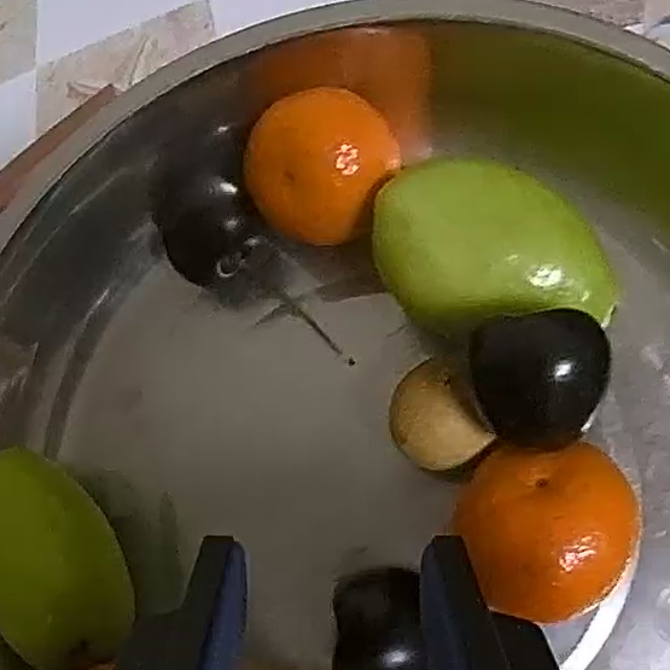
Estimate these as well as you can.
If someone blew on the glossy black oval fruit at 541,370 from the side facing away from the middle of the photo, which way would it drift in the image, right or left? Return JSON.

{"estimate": "left"}

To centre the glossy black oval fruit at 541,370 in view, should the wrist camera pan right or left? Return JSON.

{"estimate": "right"}

